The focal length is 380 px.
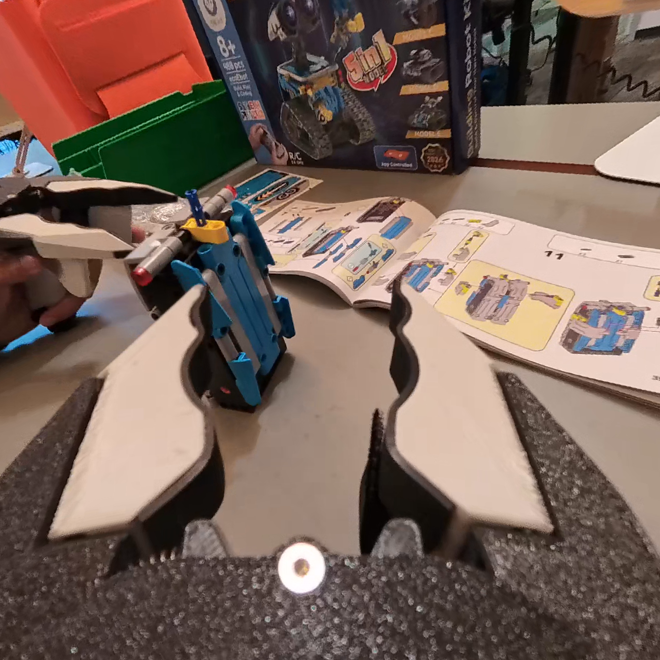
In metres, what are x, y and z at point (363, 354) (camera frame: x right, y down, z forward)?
(0.021, 0.015, 0.248)

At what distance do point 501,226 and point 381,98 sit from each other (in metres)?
0.197

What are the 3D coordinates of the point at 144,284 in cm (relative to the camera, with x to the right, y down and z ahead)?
(-7.8, -2.0, 15.5)

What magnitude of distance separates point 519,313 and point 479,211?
0.378ft

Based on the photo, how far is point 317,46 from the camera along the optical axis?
38.7 cm

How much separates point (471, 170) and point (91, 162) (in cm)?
58.7

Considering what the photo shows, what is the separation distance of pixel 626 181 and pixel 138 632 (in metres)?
0.418

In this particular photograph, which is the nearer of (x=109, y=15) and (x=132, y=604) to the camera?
(x=132, y=604)

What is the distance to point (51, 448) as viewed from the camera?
7.0 cm

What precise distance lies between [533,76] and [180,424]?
2980mm

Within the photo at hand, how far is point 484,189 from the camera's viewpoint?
1.207 feet

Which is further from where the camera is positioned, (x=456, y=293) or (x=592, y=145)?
(x=592, y=145)

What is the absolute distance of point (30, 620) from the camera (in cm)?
4.8

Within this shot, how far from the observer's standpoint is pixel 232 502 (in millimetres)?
193

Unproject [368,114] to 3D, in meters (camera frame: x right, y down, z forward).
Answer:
(0.040, -0.231, 0.408)

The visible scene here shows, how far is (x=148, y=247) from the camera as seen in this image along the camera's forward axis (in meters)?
0.167

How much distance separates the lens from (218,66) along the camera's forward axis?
484 mm

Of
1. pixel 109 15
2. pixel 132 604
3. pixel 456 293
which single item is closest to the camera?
pixel 132 604

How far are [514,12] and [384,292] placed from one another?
1.987 m

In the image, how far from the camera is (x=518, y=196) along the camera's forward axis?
0.348m

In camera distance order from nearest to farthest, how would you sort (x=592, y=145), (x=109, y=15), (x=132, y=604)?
1. (x=132, y=604)
2. (x=592, y=145)
3. (x=109, y=15)

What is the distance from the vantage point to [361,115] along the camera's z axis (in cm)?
41.5
